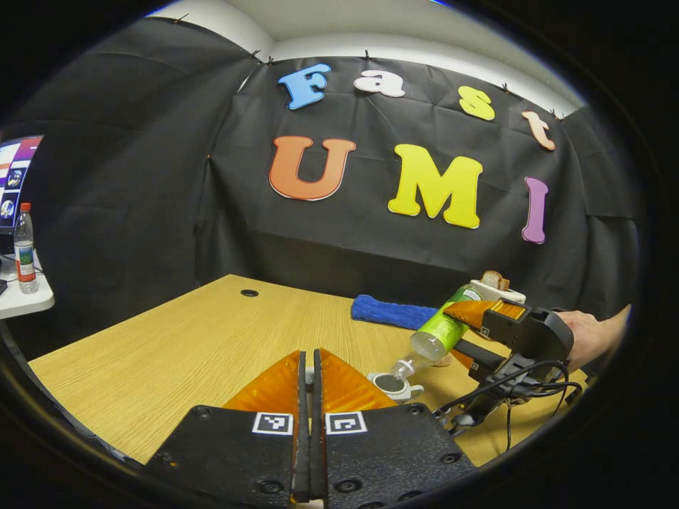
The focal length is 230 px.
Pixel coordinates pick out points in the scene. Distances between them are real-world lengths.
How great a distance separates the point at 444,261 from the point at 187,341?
29.71 inches

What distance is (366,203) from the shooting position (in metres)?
0.75

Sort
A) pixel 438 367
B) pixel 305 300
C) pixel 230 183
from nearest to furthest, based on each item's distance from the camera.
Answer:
pixel 438 367 < pixel 305 300 < pixel 230 183

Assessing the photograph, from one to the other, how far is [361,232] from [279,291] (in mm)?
344

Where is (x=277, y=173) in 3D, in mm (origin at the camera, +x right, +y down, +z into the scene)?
(-223, -348, 775)

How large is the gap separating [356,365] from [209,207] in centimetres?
79.3

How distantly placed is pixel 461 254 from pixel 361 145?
1.884 ft

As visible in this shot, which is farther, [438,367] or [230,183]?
[230,183]

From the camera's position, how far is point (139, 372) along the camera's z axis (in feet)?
0.54

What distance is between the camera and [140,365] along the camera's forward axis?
178 millimetres

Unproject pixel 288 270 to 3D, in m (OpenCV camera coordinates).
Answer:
(-0.176, 0.062, 0.763)

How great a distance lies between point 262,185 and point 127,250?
0.55 m

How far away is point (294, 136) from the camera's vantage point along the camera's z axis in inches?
31.16

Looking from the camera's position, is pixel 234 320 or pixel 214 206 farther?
pixel 214 206

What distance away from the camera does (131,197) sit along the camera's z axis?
46.0 cm

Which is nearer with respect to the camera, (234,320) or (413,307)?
(234,320)

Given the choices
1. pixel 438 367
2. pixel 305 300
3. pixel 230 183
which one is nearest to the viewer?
pixel 438 367

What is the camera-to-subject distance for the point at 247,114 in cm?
76.1

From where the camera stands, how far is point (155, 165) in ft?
1.69

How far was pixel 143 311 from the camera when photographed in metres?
0.55

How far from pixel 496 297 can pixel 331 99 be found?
1050mm

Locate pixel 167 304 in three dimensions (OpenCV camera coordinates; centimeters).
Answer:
(-37.8, 12.6, 38.6)

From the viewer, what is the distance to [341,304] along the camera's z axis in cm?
67.9
